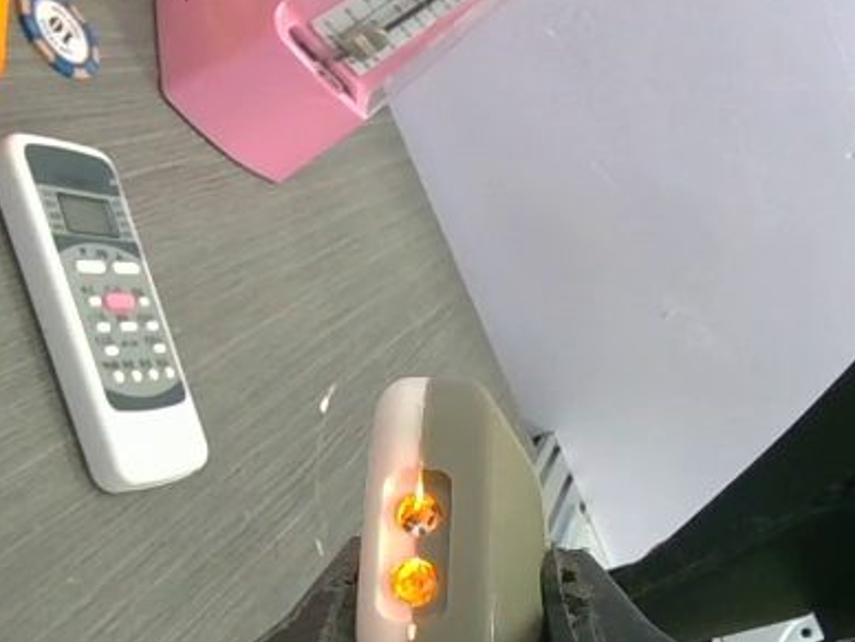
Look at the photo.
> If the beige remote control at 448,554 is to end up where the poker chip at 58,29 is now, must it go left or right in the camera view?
left
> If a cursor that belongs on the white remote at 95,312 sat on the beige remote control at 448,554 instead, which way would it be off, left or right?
right
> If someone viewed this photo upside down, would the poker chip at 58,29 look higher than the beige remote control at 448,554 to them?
no
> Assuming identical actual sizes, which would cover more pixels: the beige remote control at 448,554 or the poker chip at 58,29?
the beige remote control
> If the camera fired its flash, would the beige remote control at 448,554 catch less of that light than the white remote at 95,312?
no
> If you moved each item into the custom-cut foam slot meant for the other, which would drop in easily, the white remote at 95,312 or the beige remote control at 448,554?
the beige remote control
